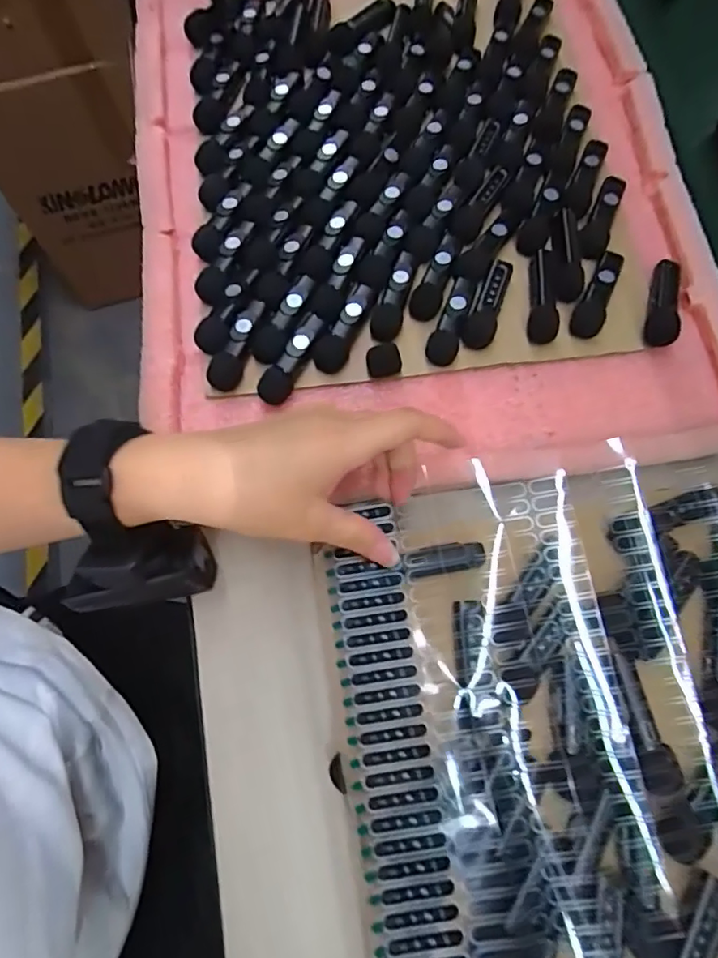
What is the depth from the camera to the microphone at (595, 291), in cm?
34.9
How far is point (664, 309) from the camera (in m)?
0.343
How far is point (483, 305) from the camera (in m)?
0.342
